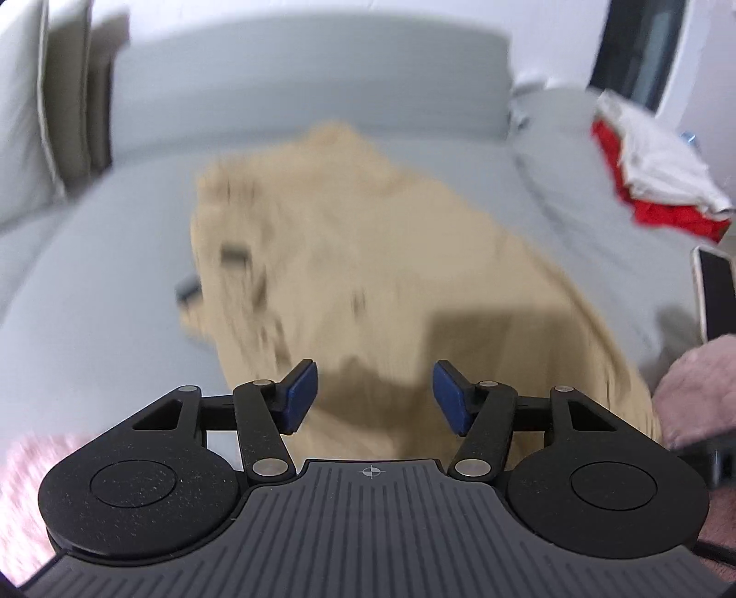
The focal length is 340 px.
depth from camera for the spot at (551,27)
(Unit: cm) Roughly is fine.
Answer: 54 cm
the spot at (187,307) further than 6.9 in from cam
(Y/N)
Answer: Y
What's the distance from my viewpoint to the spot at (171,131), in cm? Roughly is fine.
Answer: 53 cm
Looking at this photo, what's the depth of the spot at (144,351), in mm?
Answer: 252 mm
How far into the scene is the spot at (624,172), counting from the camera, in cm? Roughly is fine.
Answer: 37 cm
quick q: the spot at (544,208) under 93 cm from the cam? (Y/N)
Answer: Y
